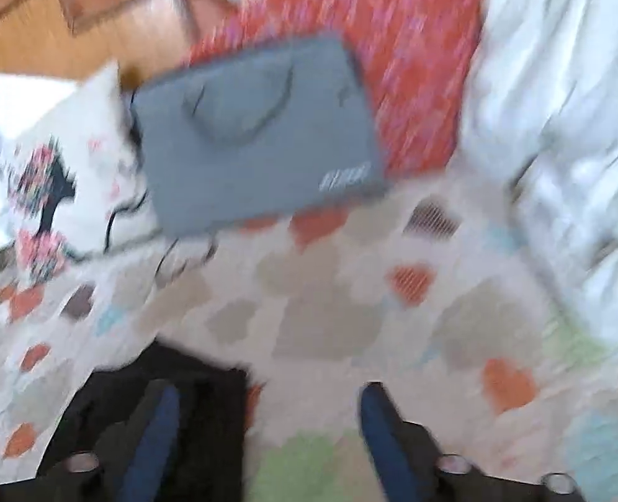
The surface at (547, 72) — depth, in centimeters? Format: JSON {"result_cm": 38.8}
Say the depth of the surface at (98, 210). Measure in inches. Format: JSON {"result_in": 23.8}
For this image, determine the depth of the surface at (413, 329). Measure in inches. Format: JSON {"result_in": 14.7}
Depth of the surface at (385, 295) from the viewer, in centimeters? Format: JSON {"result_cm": 42.2}
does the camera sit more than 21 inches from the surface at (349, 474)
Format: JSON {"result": false}
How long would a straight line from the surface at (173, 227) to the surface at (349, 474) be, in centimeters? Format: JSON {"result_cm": 49.8}
